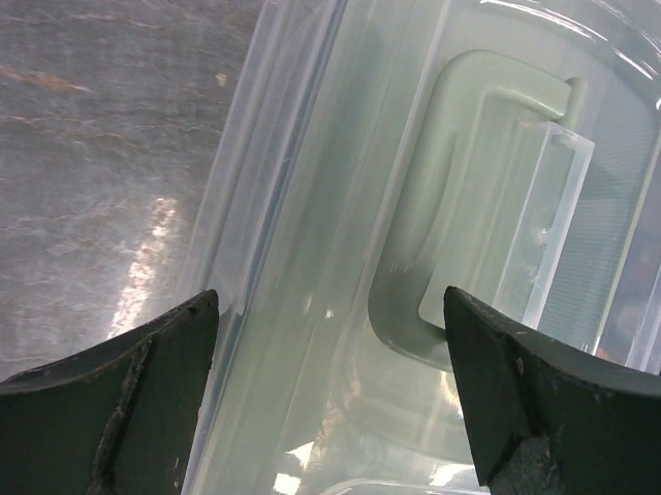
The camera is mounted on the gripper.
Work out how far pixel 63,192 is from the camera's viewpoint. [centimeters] 28.4 cm.
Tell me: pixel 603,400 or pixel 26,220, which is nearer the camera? Pixel 603,400.
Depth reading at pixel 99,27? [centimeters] 28.1 cm.
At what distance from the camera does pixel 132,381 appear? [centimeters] 8.6 cm.
